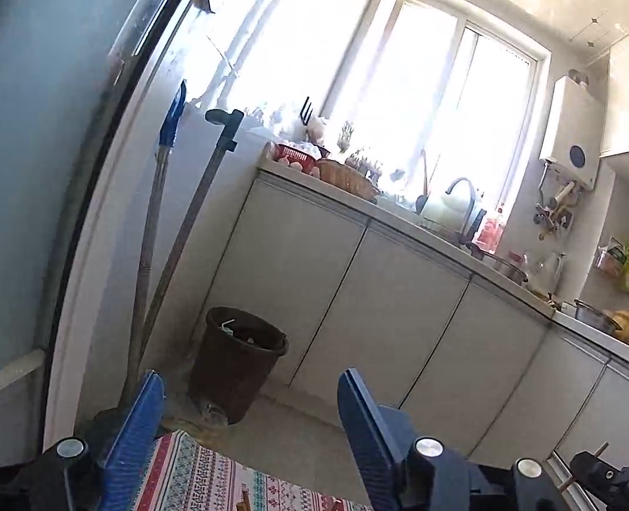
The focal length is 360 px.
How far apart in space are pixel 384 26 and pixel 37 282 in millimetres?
2062

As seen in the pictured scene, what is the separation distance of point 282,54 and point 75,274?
2.787 ft

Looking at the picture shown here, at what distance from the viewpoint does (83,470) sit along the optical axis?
0.06 meters

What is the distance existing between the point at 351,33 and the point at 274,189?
1.17m

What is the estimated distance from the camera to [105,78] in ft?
0.76

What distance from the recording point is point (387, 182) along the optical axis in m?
1.71

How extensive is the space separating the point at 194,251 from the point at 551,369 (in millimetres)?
1197

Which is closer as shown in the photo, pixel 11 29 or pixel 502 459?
pixel 11 29

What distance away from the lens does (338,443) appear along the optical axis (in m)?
1.14

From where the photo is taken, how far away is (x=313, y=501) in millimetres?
482

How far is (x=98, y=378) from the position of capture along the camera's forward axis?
602 millimetres

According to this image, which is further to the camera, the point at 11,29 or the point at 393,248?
the point at 393,248

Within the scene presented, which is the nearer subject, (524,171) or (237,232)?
(237,232)

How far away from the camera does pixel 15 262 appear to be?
0.21 meters

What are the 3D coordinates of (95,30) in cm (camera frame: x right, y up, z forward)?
(-14.8, 17.1, 19.1)

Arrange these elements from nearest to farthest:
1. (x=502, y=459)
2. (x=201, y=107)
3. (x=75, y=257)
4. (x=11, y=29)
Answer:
(x=11, y=29) → (x=75, y=257) → (x=201, y=107) → (x=502, y=459)

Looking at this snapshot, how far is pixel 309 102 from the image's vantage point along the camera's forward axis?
55.63 inches

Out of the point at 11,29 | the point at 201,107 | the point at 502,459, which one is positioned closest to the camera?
the point at 11,29

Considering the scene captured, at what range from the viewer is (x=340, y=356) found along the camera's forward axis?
1.18 m

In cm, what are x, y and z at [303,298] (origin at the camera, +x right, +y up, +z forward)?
(-3.6, -14.0, 117.1)

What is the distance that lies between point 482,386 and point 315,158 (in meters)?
1.01

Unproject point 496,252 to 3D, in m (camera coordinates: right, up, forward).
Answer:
(0.905, 0.031, 1.630)

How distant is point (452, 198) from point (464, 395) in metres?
0.78
